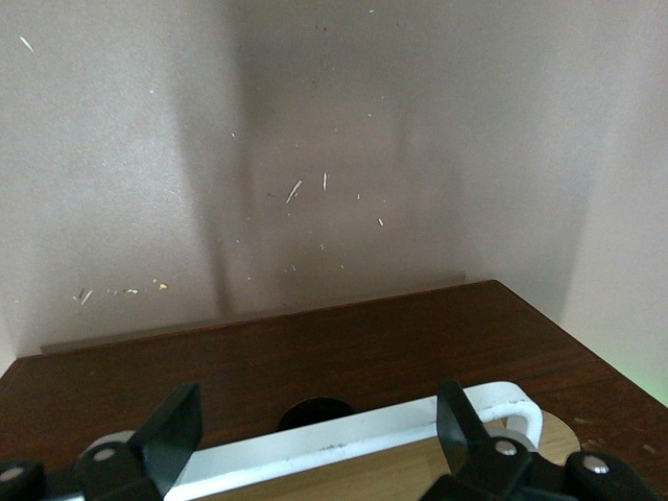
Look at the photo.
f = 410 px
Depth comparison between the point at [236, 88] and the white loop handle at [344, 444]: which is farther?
the point at [236, 88]
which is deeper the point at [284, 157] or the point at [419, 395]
the point at [284, 157]
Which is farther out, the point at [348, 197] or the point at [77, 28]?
the point at [348, 197]
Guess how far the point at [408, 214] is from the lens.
0.287 metres
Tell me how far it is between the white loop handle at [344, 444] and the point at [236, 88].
0.192 metres
